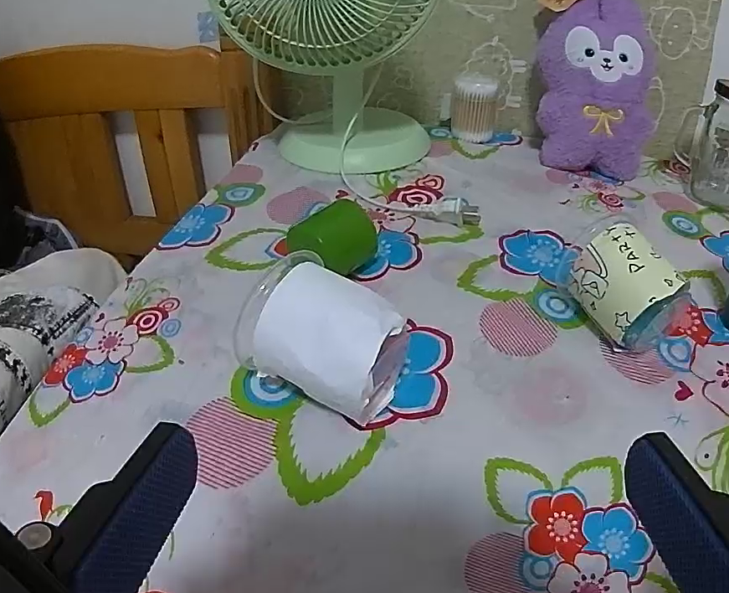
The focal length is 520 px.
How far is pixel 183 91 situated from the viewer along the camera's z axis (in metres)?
0.653

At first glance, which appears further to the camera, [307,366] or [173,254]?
[173,254]

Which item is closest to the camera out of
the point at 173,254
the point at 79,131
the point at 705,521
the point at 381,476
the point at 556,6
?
the point at 705,521

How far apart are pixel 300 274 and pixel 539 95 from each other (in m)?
0.482

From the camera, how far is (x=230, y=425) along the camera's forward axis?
0.280 m

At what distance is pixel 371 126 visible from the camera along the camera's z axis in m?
0.584

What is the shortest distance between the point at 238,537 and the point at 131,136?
71.2cm

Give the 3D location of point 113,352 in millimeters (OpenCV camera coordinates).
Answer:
(-174, 39, 325)

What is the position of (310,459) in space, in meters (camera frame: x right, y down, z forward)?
(-0.029, 0.086, 0.262)

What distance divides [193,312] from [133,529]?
29.0 centimetres

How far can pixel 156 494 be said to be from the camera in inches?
3.63

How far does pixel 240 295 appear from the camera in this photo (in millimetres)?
372

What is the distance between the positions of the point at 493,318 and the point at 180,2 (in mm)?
614

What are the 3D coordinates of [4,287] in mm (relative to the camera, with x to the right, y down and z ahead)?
(-472, -7, 553)

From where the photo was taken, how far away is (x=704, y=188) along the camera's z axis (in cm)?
47.9

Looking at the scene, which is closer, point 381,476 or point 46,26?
point 381,476

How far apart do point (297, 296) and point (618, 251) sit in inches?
7.98

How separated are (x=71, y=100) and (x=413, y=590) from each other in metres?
0.831

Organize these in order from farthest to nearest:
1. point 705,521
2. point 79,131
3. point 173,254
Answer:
point 79,131 > point 173,254 > point 705,521

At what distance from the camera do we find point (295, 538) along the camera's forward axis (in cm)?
22.6

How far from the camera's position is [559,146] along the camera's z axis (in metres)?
0.531

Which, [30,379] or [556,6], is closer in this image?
[30,379]

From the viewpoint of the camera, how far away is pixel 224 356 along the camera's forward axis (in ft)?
1.061
